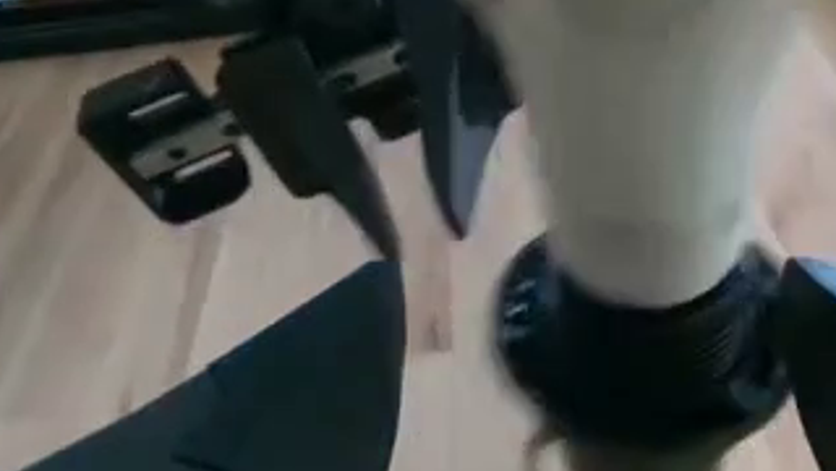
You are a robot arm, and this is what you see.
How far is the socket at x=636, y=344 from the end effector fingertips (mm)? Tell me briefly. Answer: The Euclidean distance from the gripper fingertips to the socket at x=636, y=344 is 8 mm.
